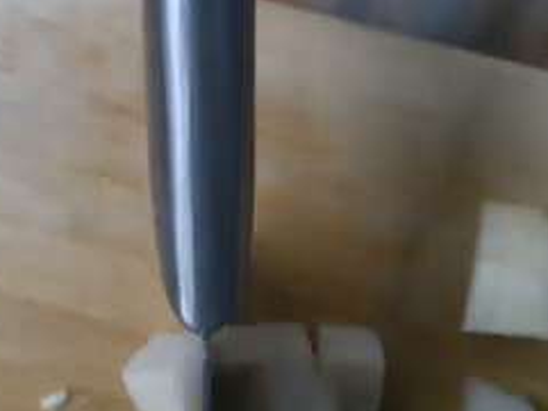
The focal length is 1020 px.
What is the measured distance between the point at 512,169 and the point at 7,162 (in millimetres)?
138

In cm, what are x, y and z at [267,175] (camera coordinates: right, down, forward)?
(-0.2, -0.8, 27.9)

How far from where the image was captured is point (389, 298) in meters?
0.28

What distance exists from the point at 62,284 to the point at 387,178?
0.313ft

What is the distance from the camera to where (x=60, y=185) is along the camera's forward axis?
284 mm

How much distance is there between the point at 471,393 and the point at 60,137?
0.13m

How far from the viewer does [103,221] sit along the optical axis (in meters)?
0.28

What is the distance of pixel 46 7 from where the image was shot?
0.28 m

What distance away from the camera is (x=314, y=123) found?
0.906ft

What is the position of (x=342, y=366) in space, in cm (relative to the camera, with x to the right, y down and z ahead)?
(1.6, 3.9, 24.9)

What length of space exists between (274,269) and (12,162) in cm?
7.9

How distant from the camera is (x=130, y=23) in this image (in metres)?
0.28

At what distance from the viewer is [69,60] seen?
0.28 m

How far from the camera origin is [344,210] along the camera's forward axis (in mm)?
278

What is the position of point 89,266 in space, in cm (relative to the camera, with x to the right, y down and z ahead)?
(-5.2, 1.7, 28.6)

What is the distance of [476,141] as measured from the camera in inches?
10.74

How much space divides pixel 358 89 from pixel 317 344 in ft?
0.22

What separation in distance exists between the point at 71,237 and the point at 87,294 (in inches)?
0.65
